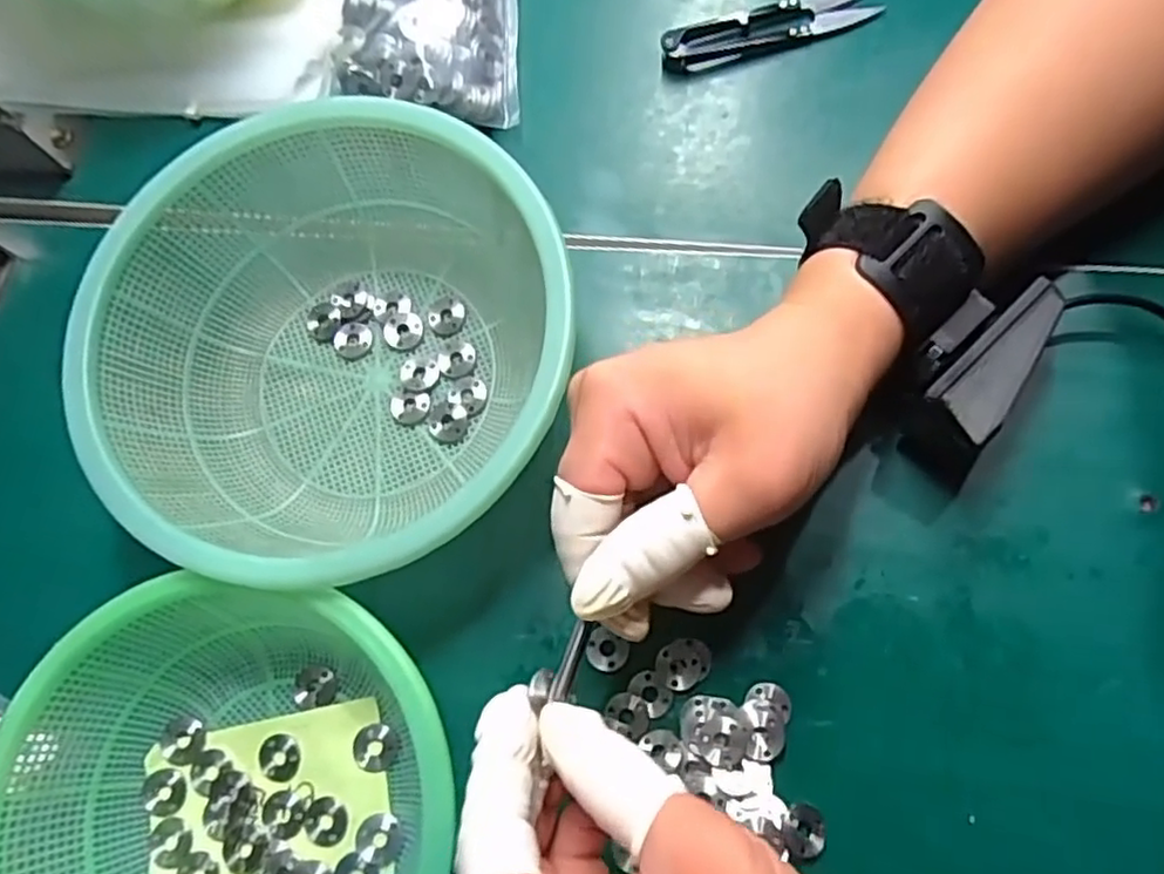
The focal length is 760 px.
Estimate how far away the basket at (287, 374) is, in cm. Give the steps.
Edges: (64, 342), (572, 342)
True size ≈ 19.9 cm
Apparent size = 572 - 64 = 508 px
Depth = focal length * true size / apparent size = 760 * 19.9 / 508 = 29.8 cm
